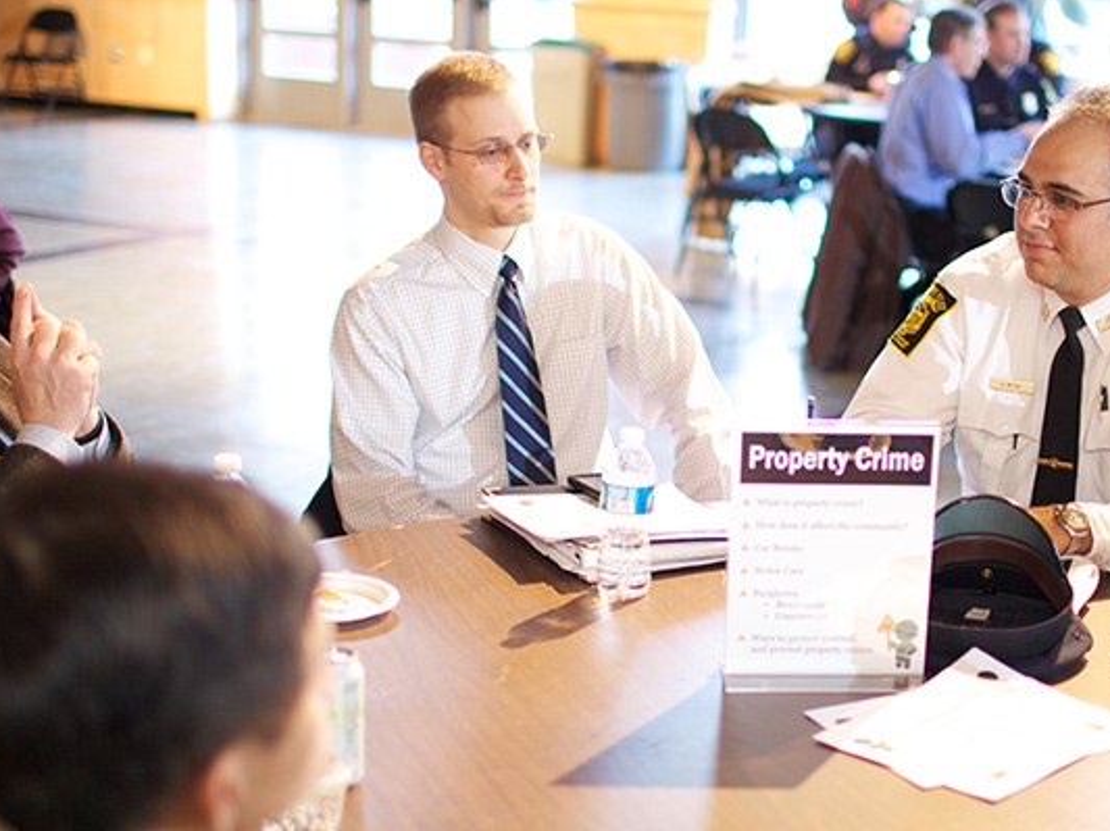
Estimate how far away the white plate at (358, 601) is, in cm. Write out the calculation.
Edges: (315, 598), (401, 598)
Physical size ~ 10.3 cm
Size in the image = 401 - 315 = 86 px
Focal length ~ 1530 px
Distance from the camera = focal length * physical size / size in the image = 1530 * 10.3 / 86 = 183.2 cm
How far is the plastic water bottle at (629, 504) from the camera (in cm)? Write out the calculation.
Edges: (632, 426), (622, 602)
Physical size ~ 22.6 cm
Size in the image = sqrt((632 - 622)**2 + (602 - 426)**2) = 176 px
Distance from the camera = focal length * physical size / size in the image = 1530 * 22.6 / 176 = 196.5 cm
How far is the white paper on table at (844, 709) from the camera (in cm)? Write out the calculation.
Edges: (803, 715), (895, 695)
Physical size ~ 10.0 cm
Size in the image = sqrt((895 - 803)**2 + (715 - 695)**2) = 94 px
Distance from the camera = focal length * physical size / size in the image = 1530 * 10.0 / 94 = 162.8 cm
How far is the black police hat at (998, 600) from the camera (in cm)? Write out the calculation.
Edges: (1007, 500), (1009, 667)
Physical size ~ 19.9 cm
Size in the image = sqrt((1009 - 1007)**2 + (667 - 500)**2) = 167 px
Distance from the camera = focal length * physical size / size in the image = 1530 * 19.9 / 167 = 182.3 cm
